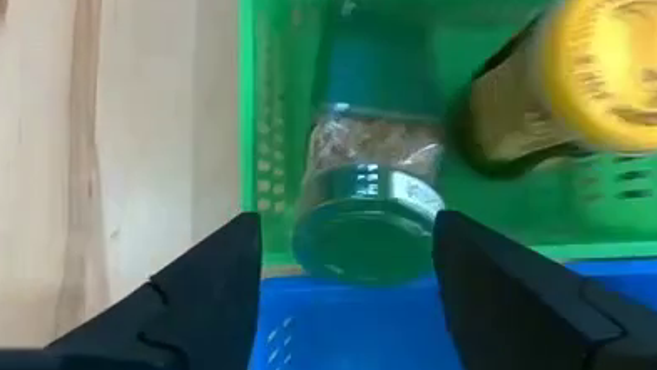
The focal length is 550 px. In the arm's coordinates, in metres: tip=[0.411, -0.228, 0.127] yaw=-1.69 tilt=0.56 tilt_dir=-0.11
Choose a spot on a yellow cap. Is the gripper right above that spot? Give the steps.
Yellow cap: pixel (606, 76)
Spot straight below the gripper: (347, 244)
Gap right in the picture ~ 0.064 m
Gap up in the picture ~ 0.041 m
Picture right, in the arm's axes = (cos(yaw), sin(yaw)) = (cos(-1.69), sin(-1.69)) = (-0.119, -0.993)
Picture up, in the arm's axes = (-sin(yaw), cos(yaw)) = (0.993, -0.119)
Move = gap right * picture right + gap up * picture up = 0.064 * (-0.119, -0.993) + 0.041 * (0.993, -0.119) = (0.033, -0.068) m
Target = tip + move = (0.411, -0.228) + (0.033, -0.068) = (0.444, -0.296) m
Length of the move = sqrt(0.033**2 + (-0.068)**2) = 0.076 m
Lined up (within 0.02 m)? 0.076 >= 0.02, so no
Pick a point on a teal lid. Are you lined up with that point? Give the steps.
Teal lid: pixel (360, 185)
Spot straight below the gripper: (347, 244)
Gap right in the picture ~ 0.003 m
Gap up in the picture ~ 0.015 m
Picture right, in the arm's axes = (cos(yaw), sin(yaw)) = (cos(-1.69), sin(-1.69)) = (-0.119, -0.993)
Picture up, in the arm's axes = (-sin(yaw), cos(yaw)) = (0.993, -0.119)
Move = gap right * picture right + gap up * picture up = 0.003 * (-0.119, -0.993) + 0.015 * (0.993, -0.119) = (0.015, -0.005) m
Target = tip + move = (0.411, -0.228) + (0.015, -0.005) = (0.426, -0.233) m
Length of the move = sqrt(0.015**2 + (-0.005)**2) = 0.016 m
Lined up (within 0.02 m)? 0.016 < 0.02, so yes
